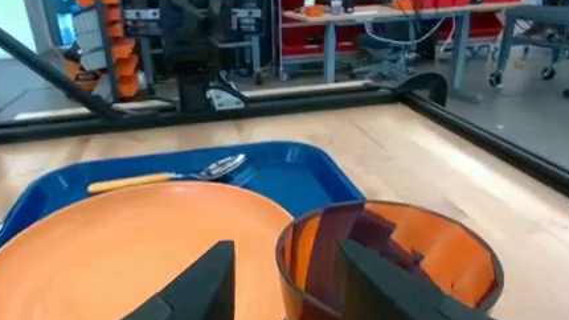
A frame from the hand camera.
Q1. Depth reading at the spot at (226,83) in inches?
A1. ~29.1 inches

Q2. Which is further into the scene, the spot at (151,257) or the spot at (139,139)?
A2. the spot at (139,139)

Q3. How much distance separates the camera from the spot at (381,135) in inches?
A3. ~24.6 inches

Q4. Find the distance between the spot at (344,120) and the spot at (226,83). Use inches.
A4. ~8.3 inches

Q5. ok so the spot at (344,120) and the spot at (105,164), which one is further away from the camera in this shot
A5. the spot at (344,120)

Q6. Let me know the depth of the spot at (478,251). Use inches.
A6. ~6.9 inches

